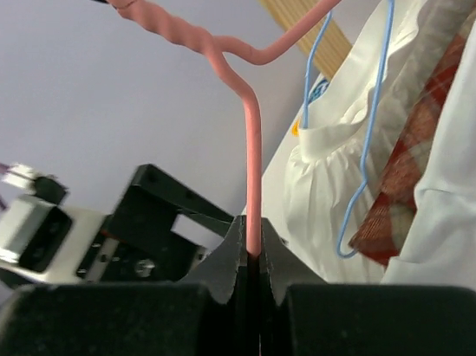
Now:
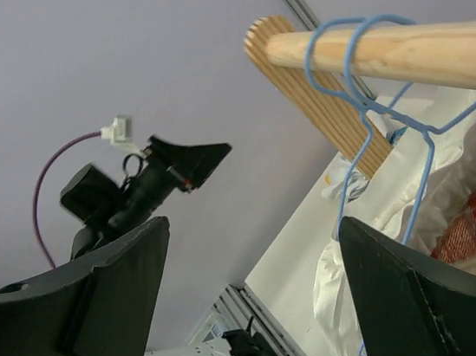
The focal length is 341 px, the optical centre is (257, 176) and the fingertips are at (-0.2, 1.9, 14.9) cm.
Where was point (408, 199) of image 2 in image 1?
[369, 97]
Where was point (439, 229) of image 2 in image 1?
[400, 125]
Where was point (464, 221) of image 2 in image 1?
[424, 103]
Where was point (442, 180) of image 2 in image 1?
[399, 71]
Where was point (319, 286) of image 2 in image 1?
[290, 190]
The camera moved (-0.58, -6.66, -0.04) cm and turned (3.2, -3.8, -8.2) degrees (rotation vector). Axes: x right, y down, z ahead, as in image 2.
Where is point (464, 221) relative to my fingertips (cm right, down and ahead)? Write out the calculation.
In image 1: (424, 103)
Lens distortion: small
Without the rotation = (424, 103) rotated by (-3.2, 3.8, 8.2) degrees = (459, 147)
Parallax in y = 147 − 221 = -74 px
Pixels from centre = 147 − 176 = -29 px
Depth = (focal length × move down − pixels from centre × move ahead) / parallax = (341 × (-6.66) − (-29) × (-0.04)) / (-74) = (-2271.06 − 1.16) / (-74) = -2272.22 / (-74) = 30.7 cm
Right of the camera ≈ 18.9 cm
Down from the camera ≈ 4.1 cm
From the fingertips = (right, down, depth) − fingertips = (18.9, 4.1, 30.7) − (-0.2, 1.9, 14.9) = (19.1, 2.2, 15.8) cm
Between the fingers? no
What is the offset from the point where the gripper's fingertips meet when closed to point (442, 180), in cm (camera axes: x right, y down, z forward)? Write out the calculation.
In image 1: (399, 71)
Lens distortion: small
Without the rotation = (399, 71) rotated by (-3.2, 3.8, 8.2) degrees = (437, 112)
Parallax in y = 112 − 180 = -68 px
Pixels from centre = 112 − 176 = -64 px
Depth = (focal length × move down − pixels from centre × move ahead) / parallax = (341 × (-6.66) − (-64) × (-0.04)) / (-68) = (-2271.06 − 2.56) / (-68) = -2273.62 / (-68) = 33.4 cm
Right of the camera ≈ 18.3 cm
Down from the camera ≈ 0.4 cm
From the fingertips = (right, down, depth) − fingertips = (18.3, 0.4, 33.4) − (-0.2, 1.9, 14.9) = (18.5, -1.5, 18.5) cm
Between the fingers? no
